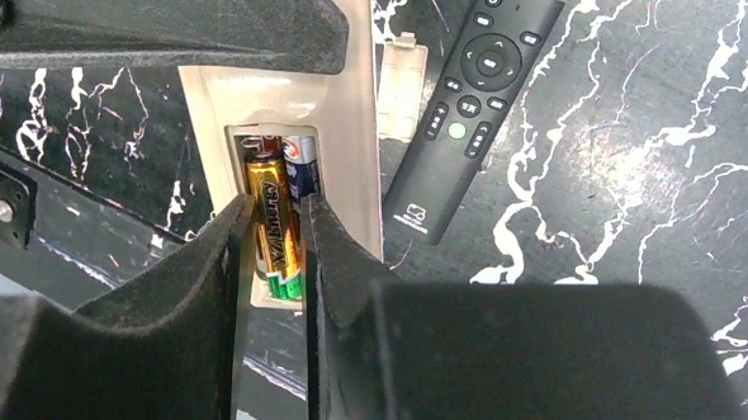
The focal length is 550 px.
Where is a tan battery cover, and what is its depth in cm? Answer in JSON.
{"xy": [399, 86], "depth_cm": 31.1}
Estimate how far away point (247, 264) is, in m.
0.139
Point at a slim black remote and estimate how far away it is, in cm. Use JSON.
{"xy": [474, 105], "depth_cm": 28.7}
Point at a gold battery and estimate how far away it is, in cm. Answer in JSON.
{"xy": [274, 212], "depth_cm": 14.7}
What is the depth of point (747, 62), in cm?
25.2
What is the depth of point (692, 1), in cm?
25.2
